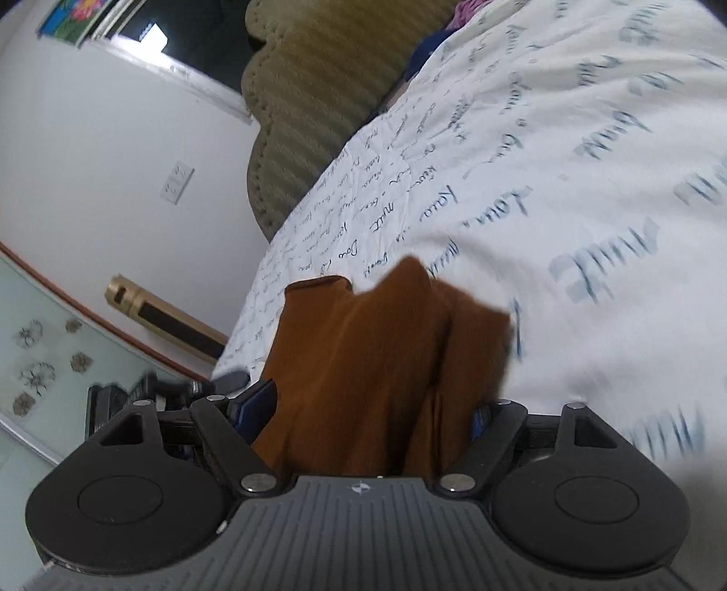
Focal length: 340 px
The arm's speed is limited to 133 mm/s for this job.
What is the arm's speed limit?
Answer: The arm's speed limit is 133 mm/s.
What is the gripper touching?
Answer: The gripper is touching a piece of brown fabric.
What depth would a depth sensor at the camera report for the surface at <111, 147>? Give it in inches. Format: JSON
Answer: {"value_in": 42.2}
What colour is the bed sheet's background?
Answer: The bed sheet's background is white.
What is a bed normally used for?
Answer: A bed is normally used for sleeping or resting.
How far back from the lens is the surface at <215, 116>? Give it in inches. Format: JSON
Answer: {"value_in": 45.6}
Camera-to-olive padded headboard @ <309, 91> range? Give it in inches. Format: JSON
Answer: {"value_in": 45.4}
